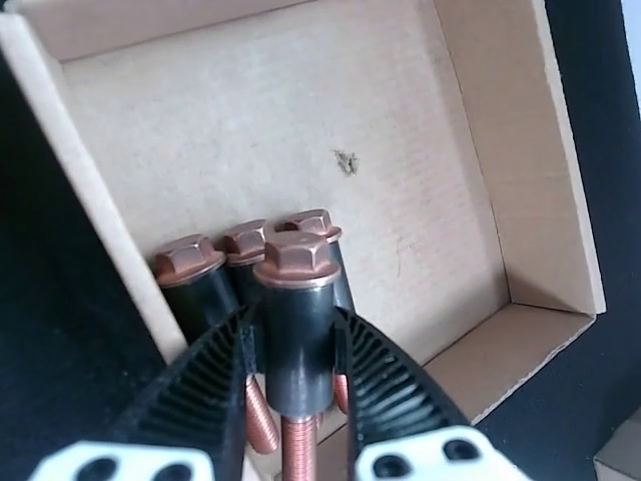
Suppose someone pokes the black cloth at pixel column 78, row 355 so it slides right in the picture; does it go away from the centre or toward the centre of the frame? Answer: toward the centre
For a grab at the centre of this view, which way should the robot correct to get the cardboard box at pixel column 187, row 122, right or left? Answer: left
